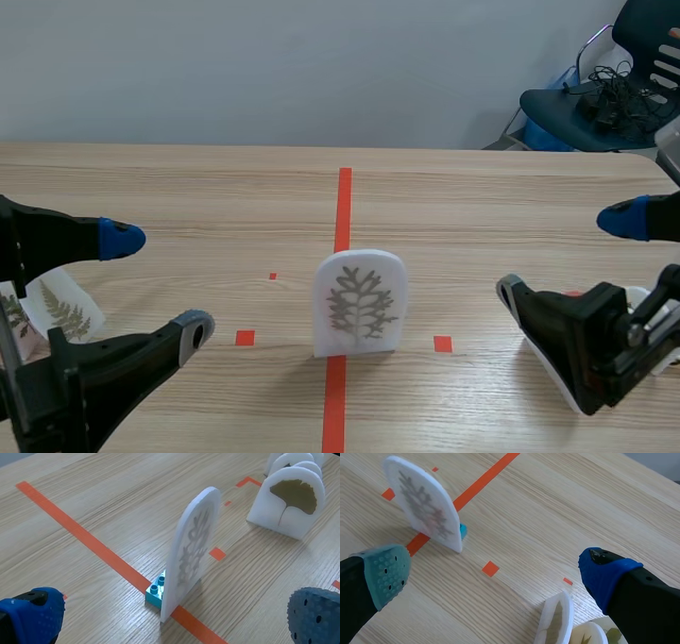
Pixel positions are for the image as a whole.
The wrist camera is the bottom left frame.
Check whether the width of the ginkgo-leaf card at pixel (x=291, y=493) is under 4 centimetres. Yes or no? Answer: No.
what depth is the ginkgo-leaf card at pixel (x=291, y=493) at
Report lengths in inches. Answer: I'd estimate 15.4 inches.
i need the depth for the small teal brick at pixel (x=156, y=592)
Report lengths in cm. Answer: 33.5 centimetres or so.
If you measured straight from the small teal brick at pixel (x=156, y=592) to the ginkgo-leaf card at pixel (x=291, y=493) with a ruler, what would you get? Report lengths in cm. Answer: Around 24.1 centimetres, point to point.
